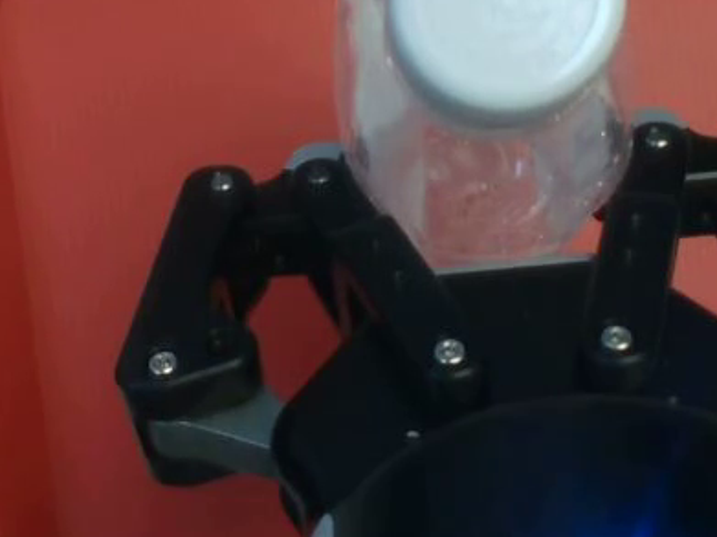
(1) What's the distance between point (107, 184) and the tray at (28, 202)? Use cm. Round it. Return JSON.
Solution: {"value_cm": 3}
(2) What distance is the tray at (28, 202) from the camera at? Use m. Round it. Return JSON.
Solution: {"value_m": 0.38}
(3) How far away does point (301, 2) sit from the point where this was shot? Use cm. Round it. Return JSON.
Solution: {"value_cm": 38}
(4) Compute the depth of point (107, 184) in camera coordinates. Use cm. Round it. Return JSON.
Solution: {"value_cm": 38}
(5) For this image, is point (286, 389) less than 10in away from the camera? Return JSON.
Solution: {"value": false}
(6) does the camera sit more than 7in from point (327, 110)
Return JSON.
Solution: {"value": true}
